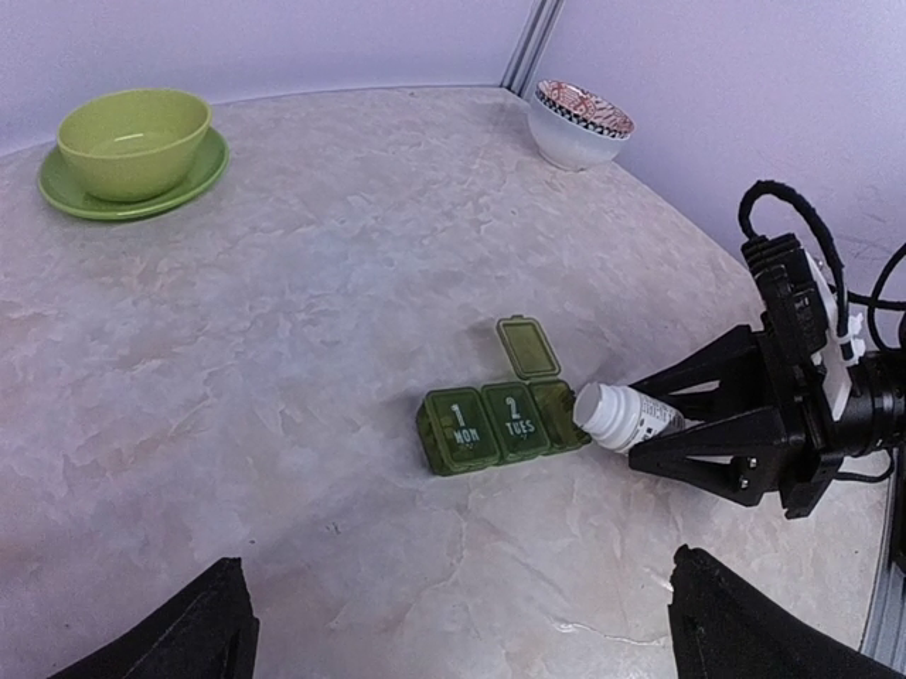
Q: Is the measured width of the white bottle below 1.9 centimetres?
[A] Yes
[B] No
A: B
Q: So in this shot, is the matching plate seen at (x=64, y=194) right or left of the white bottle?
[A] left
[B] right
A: A
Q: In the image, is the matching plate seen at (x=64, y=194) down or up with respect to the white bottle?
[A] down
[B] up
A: B
